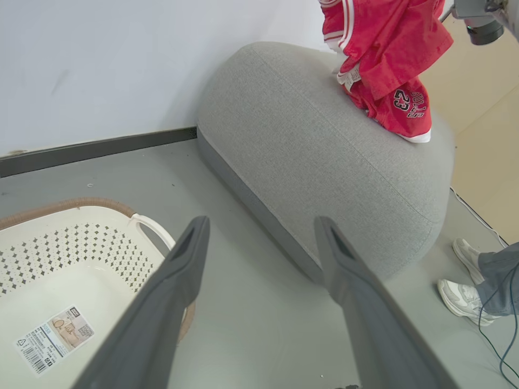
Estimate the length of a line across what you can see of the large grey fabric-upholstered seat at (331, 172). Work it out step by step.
Physical size ≈ 54.4 cm
Endpoints: (201, 96), (438, 234)
Apparent size = √((438 - 201)² + (234 - 96)²) = 274 px
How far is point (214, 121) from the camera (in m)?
0.578
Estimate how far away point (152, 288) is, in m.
0.070
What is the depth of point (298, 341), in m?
0.536
